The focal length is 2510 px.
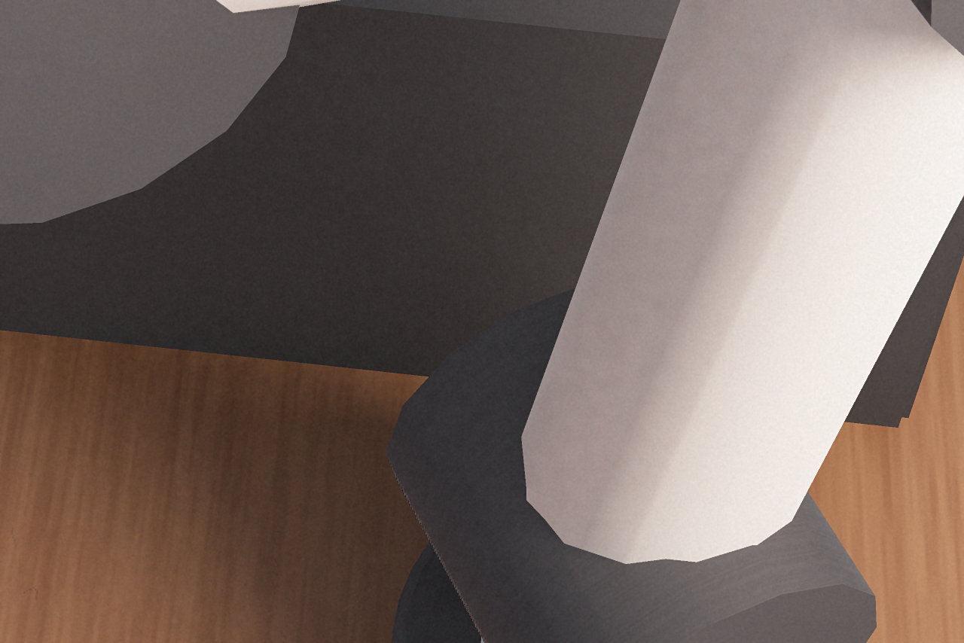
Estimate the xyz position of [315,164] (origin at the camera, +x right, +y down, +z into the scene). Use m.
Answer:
(-0.051, -0.048, 0.767)

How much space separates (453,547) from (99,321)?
20.6 centimetres

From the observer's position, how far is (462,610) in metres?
0.768

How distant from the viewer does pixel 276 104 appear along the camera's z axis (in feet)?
2.445

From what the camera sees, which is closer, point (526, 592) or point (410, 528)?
point (526, 592)

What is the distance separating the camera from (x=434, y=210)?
2.559 feet

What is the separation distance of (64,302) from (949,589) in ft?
1.011

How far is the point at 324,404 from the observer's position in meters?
0.849

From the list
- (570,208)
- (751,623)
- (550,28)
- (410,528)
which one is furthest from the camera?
(410,528)

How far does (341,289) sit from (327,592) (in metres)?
0.099

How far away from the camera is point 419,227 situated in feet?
2.585

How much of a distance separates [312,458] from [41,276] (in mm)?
108

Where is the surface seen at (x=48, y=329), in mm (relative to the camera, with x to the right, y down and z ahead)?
(-148, 3, 857)

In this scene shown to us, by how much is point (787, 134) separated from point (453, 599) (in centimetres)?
27.8

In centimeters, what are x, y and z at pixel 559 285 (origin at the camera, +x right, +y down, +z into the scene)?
(2.5, -1.1, 80.6)

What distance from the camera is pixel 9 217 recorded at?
1.721 ft

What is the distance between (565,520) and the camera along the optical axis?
2.158 ft

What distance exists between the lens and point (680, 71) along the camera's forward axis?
552 millimetres

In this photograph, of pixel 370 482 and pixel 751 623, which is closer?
pixel 751 623

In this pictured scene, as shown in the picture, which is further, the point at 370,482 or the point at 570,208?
the point at 370,482

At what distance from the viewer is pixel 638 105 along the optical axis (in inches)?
28.68

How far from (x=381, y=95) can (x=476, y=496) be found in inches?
5.06

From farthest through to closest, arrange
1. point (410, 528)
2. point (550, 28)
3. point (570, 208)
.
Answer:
point (410, 528) → point (570, 208) → point (550, 28)
